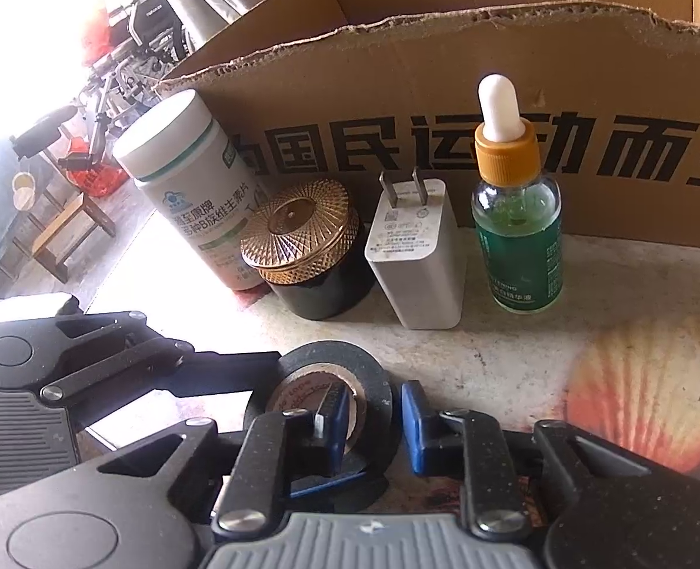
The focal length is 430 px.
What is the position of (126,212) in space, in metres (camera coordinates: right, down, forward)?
(-0.901, -0.290, 1.595)

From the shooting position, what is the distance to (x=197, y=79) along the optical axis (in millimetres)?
200

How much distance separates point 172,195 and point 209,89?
0.058 m

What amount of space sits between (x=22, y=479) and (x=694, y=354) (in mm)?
237

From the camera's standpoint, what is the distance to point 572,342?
164 mm

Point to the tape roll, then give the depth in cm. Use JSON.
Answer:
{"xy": [372, 377], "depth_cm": 15.3}

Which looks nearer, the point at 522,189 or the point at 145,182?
the point at 522,189

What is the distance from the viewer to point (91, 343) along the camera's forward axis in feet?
0.496

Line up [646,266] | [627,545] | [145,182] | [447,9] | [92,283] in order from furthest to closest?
[92,283] > [447,9] > [145,182] > [646,266] > [627,545]

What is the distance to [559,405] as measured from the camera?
15.1 cm

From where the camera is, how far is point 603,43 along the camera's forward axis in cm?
11.0

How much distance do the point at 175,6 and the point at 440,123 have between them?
1.503m

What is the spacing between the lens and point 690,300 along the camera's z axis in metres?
0.149

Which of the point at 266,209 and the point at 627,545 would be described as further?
the point at 266,209

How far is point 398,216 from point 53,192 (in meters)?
2.432

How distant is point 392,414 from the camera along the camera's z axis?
14.3 cm

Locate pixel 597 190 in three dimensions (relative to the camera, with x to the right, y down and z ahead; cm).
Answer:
(10.5, -4.1, 16.5)

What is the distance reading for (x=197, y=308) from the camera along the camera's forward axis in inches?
10.57
